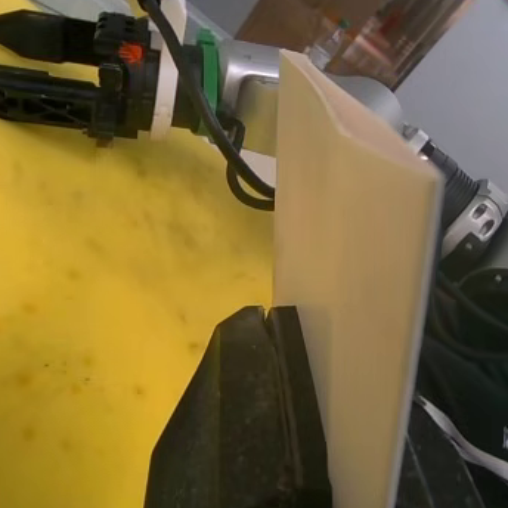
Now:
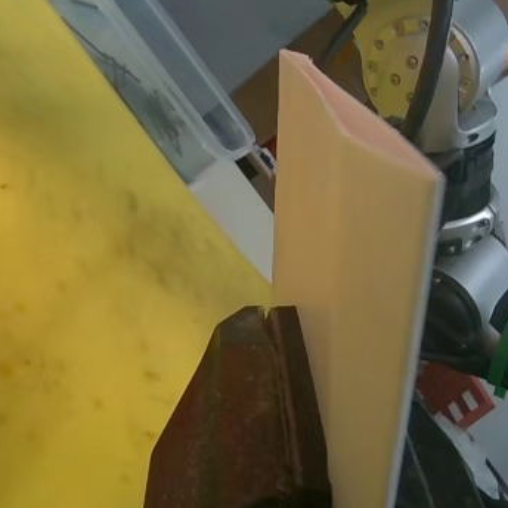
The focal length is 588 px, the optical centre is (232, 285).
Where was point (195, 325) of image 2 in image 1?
[239, 280]
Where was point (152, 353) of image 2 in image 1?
[192, 322]
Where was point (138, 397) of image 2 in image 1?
[184, 374]
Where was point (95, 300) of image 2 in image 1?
[114, 280]
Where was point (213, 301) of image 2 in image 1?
[252, 251]
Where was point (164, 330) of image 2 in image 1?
[202, 294]
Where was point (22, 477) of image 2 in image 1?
[64, 492]
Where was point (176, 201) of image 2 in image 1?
[189, 156]
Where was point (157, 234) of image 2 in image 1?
[173, 194]
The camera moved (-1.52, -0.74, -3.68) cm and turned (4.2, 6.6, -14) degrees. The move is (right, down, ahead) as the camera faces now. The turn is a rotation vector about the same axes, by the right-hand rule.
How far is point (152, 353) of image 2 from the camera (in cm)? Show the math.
Same point in image 1: (192, 322)
Lens distortion: small
With the camera's turn undone = (192, 322) rotated by (-4.2, -6.6, 14) degrees = (110, 347)
Shift in x = 110 - 152 = -42 px
Pixels from centre = 110 - 232 = -122 px
Depth = (focal length * move right - pixels from centre * move ahead) / shift = (588 * (-1.52) - (-122) * (-3.68)) / (-42) = (-893.76 - 448.96) / (-42) = -1342.72 / (-42) = 32.0 cm
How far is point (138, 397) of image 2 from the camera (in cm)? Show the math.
Same point in image 1: (184, 374)
Lens distortion: small
With the camera's turn undone = (184, 374) rotated by (-4.2, -6.6, 14) degrees = (88, 397)
Shift in x = 88 - 138 = -50 px
Pixels from centre = 88 - 232 = -144 px
Depth = (focal length * move right - pixels from centre * move ahead) / shift = (588 * (-1.52) - (-144) * (-3.68)) / (-50) = (-893.76 - 529.92) / (-50) = -1423.68 / (-50) = 28.5 cm
